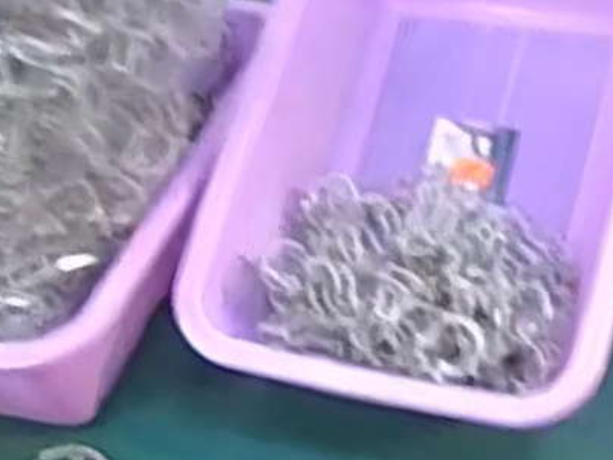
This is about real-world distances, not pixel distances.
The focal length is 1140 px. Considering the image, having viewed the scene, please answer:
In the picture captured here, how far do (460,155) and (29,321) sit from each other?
0.737 feet

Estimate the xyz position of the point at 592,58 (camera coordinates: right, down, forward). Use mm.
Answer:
(145, -87, 579)

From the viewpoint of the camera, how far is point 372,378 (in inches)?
19.05

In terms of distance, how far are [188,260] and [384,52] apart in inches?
6.89

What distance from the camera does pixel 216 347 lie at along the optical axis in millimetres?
501

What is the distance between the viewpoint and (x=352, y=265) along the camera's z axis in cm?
50.1

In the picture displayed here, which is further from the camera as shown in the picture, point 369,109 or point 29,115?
point 369,109

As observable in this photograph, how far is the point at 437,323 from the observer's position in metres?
0.47

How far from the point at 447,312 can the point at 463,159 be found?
126 millimetres

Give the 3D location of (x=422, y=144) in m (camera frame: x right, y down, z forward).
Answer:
(0.060, -0.044, 0.589)

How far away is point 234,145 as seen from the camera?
53.9 cm

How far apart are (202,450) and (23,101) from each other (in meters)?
0.17

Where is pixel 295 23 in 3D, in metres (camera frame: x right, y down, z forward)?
(-0.005, -0.100, 0.564)

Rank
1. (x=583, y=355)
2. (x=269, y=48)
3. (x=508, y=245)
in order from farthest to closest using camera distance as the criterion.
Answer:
1. (x=269, y=48)
2. (x=508, y=245)
3. (x=583, y=355)

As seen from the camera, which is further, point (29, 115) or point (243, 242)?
point (243, 242)

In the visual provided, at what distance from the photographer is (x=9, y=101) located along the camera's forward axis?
468 mm

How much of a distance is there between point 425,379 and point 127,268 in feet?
0.47

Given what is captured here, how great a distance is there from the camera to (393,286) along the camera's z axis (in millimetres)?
483

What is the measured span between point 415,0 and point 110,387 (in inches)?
10.01

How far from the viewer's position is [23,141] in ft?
1.58

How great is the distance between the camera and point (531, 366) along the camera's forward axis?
47.3 centimetres

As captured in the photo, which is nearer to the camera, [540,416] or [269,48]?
[540,416]

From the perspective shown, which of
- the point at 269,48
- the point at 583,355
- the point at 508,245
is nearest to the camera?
the point at 583,355
